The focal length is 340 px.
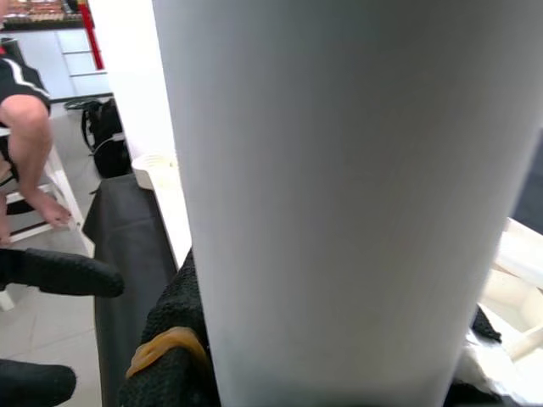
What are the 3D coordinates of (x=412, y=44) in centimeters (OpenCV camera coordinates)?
(1.6, -1.8, 3.9)

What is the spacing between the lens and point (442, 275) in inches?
2.09

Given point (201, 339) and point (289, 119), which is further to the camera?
point (201, 339)

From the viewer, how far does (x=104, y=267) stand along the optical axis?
0.709ft

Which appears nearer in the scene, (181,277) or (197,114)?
(197,114)

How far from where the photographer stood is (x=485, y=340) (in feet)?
0.223

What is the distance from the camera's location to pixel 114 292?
0.216 m

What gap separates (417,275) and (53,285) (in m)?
0.223

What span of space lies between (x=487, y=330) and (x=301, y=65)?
0.065 meters

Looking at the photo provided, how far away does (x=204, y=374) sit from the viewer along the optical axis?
0.062 metres

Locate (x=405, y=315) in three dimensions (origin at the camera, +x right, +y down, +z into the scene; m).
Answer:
(0.022, 0.018, 0.055)

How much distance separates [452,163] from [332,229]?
0.059ft

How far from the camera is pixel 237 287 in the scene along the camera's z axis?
0.057m

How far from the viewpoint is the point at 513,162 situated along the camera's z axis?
0.156 ft

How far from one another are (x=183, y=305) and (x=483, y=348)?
2.33 inches

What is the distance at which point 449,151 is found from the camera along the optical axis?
44 mm

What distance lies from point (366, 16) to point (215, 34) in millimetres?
18

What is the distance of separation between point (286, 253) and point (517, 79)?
0.124ft

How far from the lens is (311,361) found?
0.059m

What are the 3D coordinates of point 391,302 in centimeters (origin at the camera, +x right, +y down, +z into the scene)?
(1.9, 1.6, 5.3)

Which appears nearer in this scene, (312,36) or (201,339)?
(312,36)
